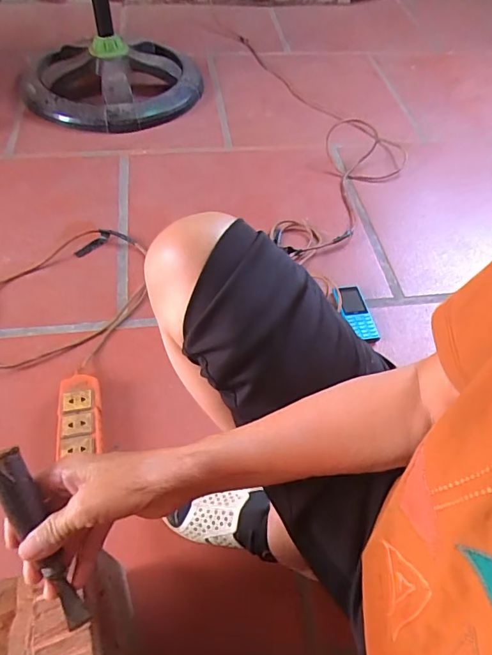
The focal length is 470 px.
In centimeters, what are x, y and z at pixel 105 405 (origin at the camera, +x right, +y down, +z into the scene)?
(-21.7, 12.1, 72.2)

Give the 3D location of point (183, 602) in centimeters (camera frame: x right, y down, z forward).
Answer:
(-7.6, 33.5, 56.8)

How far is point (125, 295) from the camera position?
0.865m

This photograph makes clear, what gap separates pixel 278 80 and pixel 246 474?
4.431 feet

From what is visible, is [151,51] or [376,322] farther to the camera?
[151,51]

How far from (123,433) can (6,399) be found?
7.53 inches

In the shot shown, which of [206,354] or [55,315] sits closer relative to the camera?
[206,354]

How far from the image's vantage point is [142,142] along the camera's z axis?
118.8 cm

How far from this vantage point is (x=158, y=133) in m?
1.219

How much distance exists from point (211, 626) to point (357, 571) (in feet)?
0.805

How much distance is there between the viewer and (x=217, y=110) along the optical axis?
4.218ft

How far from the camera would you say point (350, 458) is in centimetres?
36.7

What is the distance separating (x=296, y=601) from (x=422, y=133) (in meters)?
1.188

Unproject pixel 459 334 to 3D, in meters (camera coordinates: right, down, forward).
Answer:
(0.138, 0.004, 0.304)

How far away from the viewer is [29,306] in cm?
83.4

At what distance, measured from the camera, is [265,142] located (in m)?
1.197

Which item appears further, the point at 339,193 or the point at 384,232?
the point at 339,193

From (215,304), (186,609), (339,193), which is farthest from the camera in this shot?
(339,193)

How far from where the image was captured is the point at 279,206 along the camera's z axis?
107.7 centimetres

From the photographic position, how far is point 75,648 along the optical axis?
0.354 meters

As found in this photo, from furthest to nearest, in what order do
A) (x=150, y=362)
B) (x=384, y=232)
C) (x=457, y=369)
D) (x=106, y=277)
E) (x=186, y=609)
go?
(x=384, y=232), (x=106, y=277), (x=150, y=362), (x=186, y=609), (x=457, y=369)

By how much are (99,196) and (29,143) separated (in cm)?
30.0

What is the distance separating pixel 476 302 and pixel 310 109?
120.6 cm
